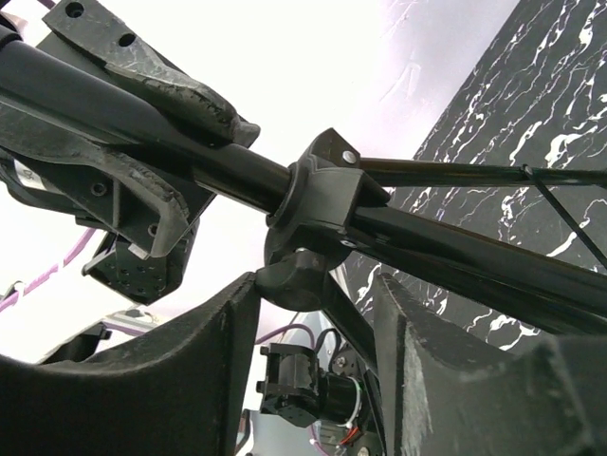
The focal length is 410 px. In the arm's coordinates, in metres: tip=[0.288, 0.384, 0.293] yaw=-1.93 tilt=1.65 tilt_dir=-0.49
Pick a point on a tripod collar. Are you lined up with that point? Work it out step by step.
Tripod collar: at (322, 195)
Spot straight below the gripper: (314, 280)
Offset right in the image ≈ 0.033 m
Offset up in the image ≈ 0.002 m
Image right, in the arm's axes = (cos(yaw), sin(yaw)) = (cos(-1.93), sin(-1.93)) = (-0.352, -0.936)
Image up, in the arm's axes = (-sin(yaw), cos(yaw)) = (0.936, -0.352)
Move = offset right * image right + offset up * image up = 0.033 * (-0.352, -0.936) + 0.002 * (0.936, -0.352) = (-0.010, -0.032) m
Goal = tip + move = (0.288, 0.384) + (-0.010, -0.032) = (0.278, 0.352) m
Length of the move = sqrt((-0.010)^2 + (-0.032)^2) = 0.034 m
Lined up (within 0.02 m)? 0.034 >= 0.02, so no
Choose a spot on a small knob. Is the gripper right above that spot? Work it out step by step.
Small knob: at (294, 275)
Spot straight below the gripper: (314, 280)
Offset right in the image ≈ 0.015 m, after correcting for the viewing angle (in raw pixels, the point is left of the landing spot)
Offset up in the image ≈ -0.018 m
Image right, in the arm's axes = (cos(yaw), sin(yaw)) = (cos(-1.93), sin(-1.93)) = (-0.352, -0.936)
Image up, in the arm's axes = (-sin(yaw), cos(yaw)) = (0.936, -0.352)
Move = offset right * image right + offset up * image up = 0.015 * (-0.352, -0.936) + (-0.018) * (0.936, -0.352) = (-0.022, -0.008) m
Goal = tip + move = (0.288, 0.384) + (-0.022, -0.008) = (0.266, 0.376) m
Length of the move = sqrt((-0.022)^2 + (-0.008)^2) = 0.023 m
Lined up (within 0.02 m)? 0.023 >= 0.02, so no
